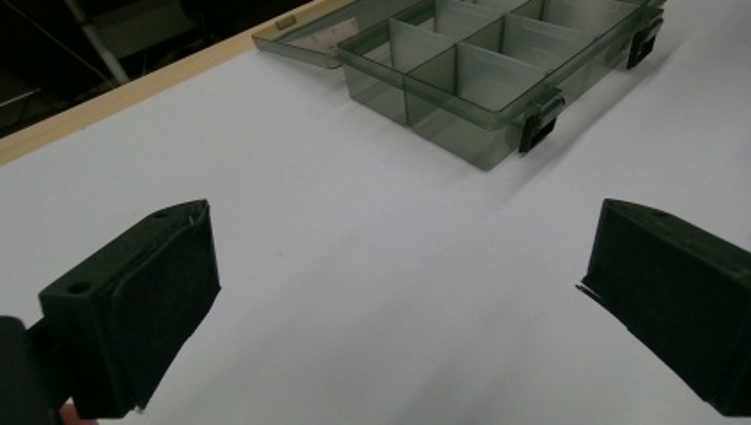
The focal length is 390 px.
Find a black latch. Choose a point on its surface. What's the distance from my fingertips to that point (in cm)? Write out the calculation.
Where the fingertips would meet: pixel (407, 238), depth ≈ 11.4 cm
Black latch: pixel (542, 110), depth ≈ 20.1 cm
Ahead = object depth − fingertip depth = 20.1 − 11.4 = 8.7 cm
Right of the fingertips ≈ 7.8 cm
Down from the fingertips ≈ -6.1 cm
Straight-line distance = √(ahead² + right² + down²) = √(8.7² + 7.8² + (-6.1)²) = 13.2 cm
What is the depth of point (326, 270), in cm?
18.9
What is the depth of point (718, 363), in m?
0.06
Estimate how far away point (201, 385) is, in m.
0.16
